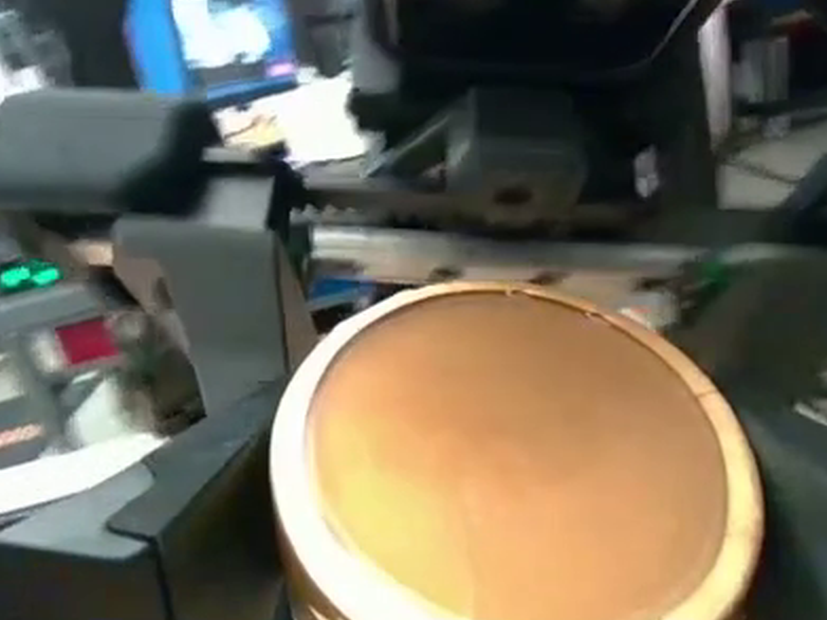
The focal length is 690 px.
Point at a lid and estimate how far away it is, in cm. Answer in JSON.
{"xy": [523, 496], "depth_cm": 7.8}
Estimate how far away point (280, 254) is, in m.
0.11
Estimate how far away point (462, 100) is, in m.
0.12
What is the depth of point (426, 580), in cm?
6.9
